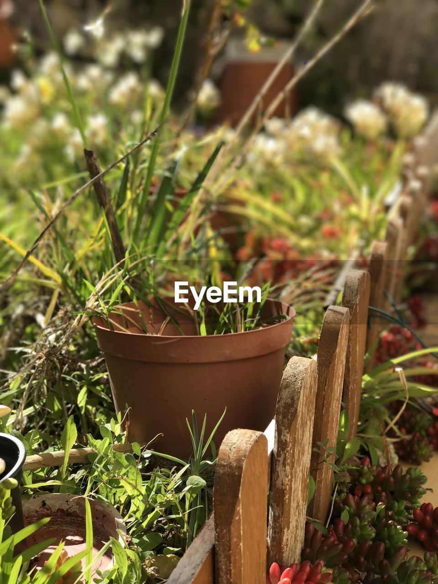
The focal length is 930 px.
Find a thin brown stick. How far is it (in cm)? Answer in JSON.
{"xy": [72, 456], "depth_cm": 73.4}
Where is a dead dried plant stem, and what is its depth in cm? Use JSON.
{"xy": [106, 204], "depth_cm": 83.7}
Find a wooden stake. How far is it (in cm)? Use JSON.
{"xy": [327, 402], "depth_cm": 72.5}
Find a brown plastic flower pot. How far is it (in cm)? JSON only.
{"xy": [193, 375], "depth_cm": 72.7}
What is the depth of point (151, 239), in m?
0.957
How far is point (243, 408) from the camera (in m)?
0.754
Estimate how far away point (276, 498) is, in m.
0.682
